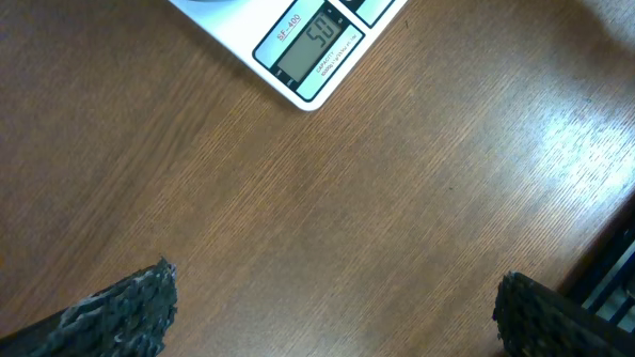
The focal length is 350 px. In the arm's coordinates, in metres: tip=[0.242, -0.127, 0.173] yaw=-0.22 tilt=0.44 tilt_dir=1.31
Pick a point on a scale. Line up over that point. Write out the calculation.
Scale: at (300, 30)
Spot straight below the gripper: (336, 204)
Error right in the picture ≈ -0.028 m
Error up in the picture ≈ 0.131 m
Picture right, in the arm's axes = (cos(yaw), sin(yaw)) = (cos(-0.22), sin(-0.22)) = (0.976, -0.218)
Picture up, in the arm's axes = (-sin(yaw), cos(yaw)) = (0.218, 0.976)
Move = error right × picture right + error up × picture up = -0.028 × (0.976, -0.218) + 0.131 × (0.218, 0.976) = (0.001, 0.134) m
Target = tip + move = (0.242, -0.127) + (0.001, 0.134) = (0.243, 0.007) m
Distance to move = √(0.001² + 0.134²) = 0.134 m
Lined up already (within 0.02 m)? 0.134 ≥ 0.02, so no
